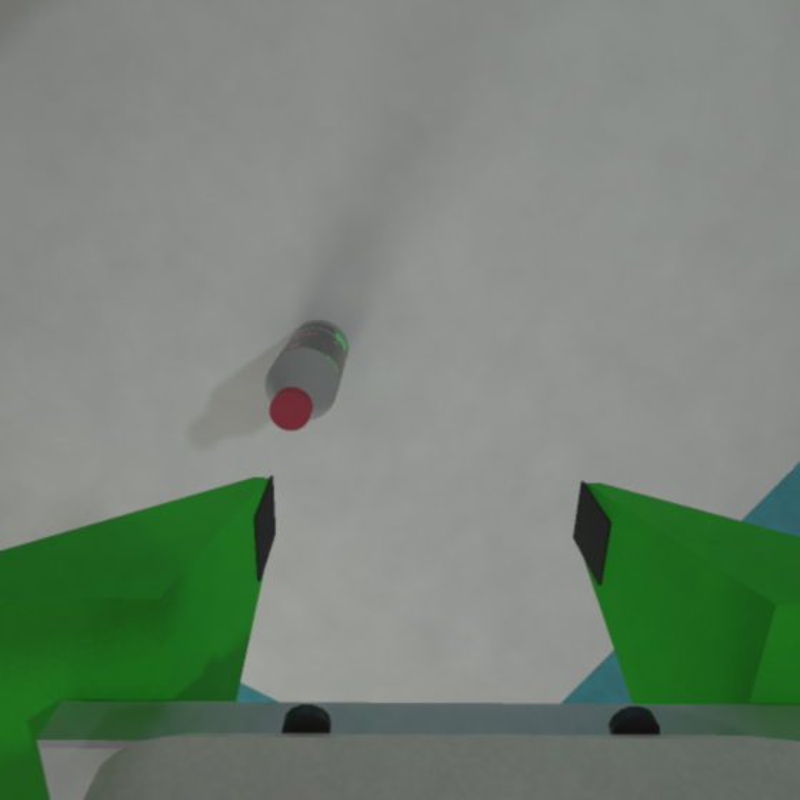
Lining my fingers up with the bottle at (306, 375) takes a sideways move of 71 millimeters to the left.
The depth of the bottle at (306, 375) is 467 millimeters.
